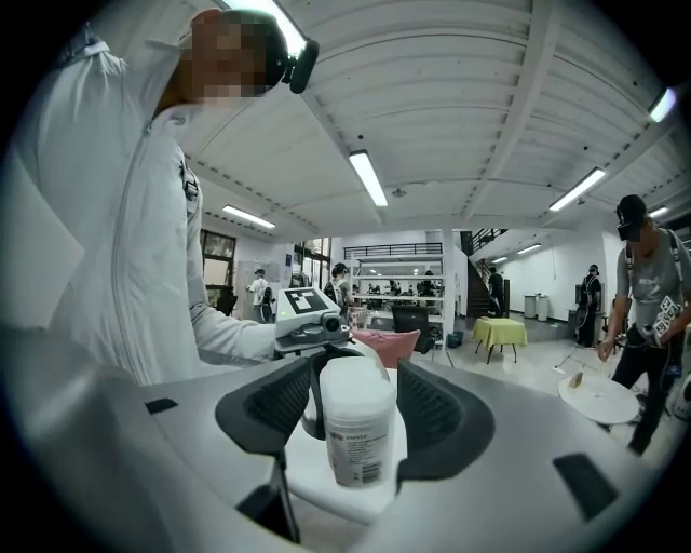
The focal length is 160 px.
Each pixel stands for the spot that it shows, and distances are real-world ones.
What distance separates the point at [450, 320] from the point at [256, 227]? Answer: 5.94 metres
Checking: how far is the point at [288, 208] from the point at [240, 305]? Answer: 3.15 metres
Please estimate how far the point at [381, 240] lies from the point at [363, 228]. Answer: 1.80 metres
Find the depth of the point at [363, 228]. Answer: 4.43 metres
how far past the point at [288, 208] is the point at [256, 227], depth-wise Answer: 1.03 metres
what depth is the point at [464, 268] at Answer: 4.80 metres
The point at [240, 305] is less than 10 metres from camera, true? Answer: yes
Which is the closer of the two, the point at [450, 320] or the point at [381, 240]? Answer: the point at [450, 320]
